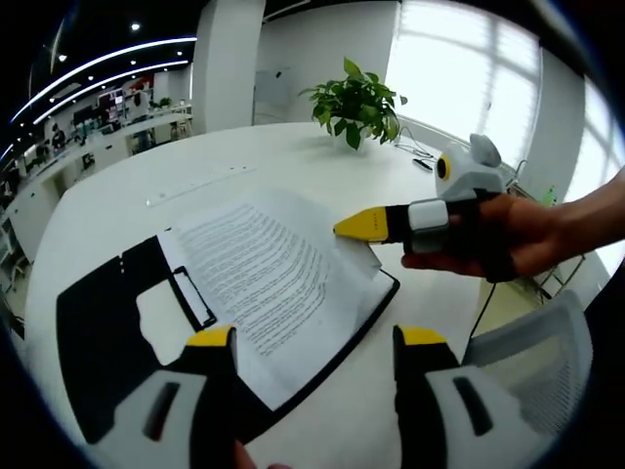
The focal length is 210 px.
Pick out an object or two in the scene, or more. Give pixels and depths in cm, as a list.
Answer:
- pages [263,283]: 23.0 cm

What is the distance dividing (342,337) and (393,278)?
0.12 metres

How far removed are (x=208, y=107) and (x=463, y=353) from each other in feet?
9.76

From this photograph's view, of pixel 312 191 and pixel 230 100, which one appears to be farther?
pixel 230 100

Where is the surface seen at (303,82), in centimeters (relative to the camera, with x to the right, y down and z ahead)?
(-16.2, -216.3, 235.3)

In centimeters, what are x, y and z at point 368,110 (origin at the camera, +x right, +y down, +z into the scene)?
(17.9, -41.0, 57.9)

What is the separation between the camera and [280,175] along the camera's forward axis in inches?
19.32

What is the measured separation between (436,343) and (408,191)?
0.54m

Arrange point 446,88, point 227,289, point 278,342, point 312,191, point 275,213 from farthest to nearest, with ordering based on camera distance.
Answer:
point 446,88 → point 312,191 → point 275,213 → point 227,289 → point 278,342

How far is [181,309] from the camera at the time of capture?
18.6 centimetres

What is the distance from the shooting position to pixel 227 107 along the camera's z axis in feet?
7.26

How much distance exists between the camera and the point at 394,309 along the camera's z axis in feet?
0.76

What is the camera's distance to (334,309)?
0.21m

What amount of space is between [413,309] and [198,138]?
1030 mm

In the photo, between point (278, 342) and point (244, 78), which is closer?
point (278, 342)

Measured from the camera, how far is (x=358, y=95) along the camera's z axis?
2.045 feet

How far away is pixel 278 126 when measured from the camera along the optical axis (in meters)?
1.05

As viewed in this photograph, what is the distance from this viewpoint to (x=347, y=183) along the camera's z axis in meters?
0.51
